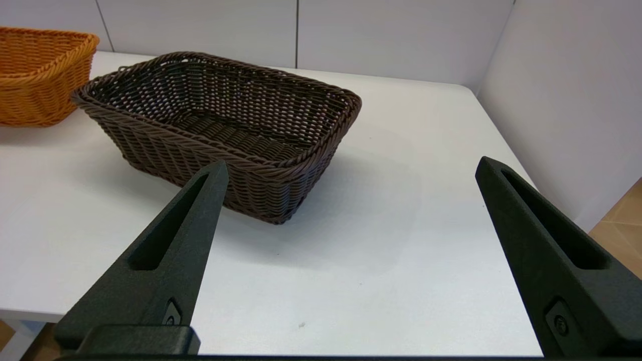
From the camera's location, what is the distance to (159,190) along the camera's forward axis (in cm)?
38.1

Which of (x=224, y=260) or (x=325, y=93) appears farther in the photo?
(x=325, y=93)

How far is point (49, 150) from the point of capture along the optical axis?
430 millimetres

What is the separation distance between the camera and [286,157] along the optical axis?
0.438 m

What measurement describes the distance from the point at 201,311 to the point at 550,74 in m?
0.553

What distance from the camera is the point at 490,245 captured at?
1.130ft

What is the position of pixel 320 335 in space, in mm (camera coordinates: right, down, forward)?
(-1, 122, 258)

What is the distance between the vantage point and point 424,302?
287 mm

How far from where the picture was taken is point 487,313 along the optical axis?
11.08 inches

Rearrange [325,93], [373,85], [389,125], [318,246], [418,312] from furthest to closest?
[373,85]
[389,125]
[325,93]
[318,246]
[418,312]

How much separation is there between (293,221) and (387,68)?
469mm

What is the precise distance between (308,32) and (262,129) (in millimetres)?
289

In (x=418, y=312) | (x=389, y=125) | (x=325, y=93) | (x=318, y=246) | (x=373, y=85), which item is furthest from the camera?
(x=373, y=85)

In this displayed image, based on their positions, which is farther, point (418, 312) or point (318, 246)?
point (318, 246)

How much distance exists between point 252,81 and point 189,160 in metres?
0.176

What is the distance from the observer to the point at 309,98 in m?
0.428

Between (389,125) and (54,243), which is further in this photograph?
(389,125)

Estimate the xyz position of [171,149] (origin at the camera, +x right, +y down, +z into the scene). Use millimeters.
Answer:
(-151, -33, 325)

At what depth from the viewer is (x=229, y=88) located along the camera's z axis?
46.8 cm

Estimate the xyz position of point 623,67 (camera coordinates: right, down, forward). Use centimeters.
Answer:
(33.6, -12.8, 35.9)

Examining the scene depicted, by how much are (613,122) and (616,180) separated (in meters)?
0.067

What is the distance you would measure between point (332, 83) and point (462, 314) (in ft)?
1.657

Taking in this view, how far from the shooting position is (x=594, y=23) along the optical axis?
404mm
